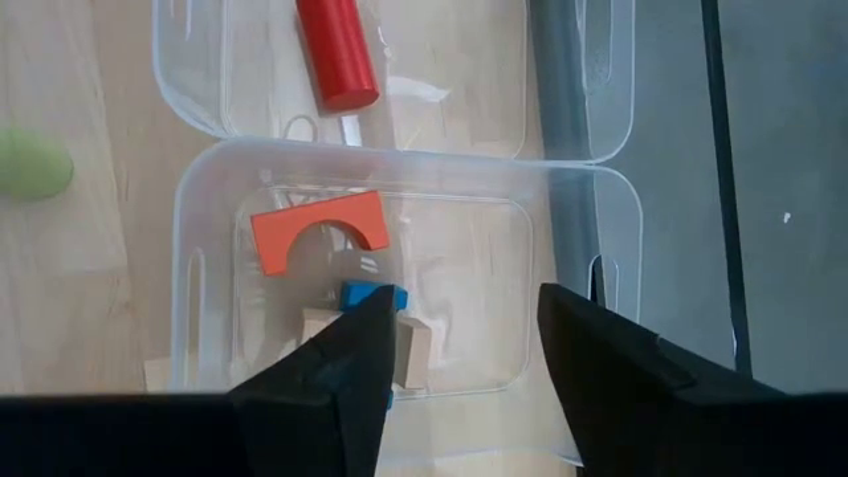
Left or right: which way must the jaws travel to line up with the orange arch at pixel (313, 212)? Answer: left
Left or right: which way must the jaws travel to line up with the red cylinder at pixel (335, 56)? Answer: left
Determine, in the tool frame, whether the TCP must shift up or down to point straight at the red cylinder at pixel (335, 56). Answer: up
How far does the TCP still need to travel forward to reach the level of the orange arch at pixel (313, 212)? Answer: 0.100 m
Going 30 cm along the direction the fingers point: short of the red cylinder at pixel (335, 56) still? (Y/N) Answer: N
